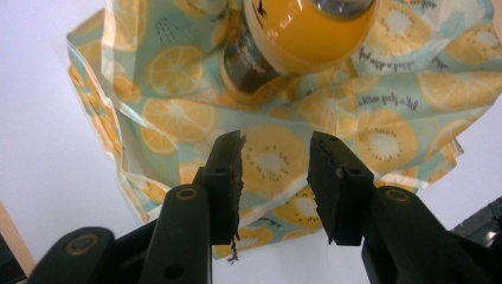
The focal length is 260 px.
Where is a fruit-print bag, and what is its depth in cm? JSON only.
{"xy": [398, 99], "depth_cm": 16.6}
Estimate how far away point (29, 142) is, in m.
0.19
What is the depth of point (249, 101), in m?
0.21
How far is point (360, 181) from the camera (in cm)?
7.3
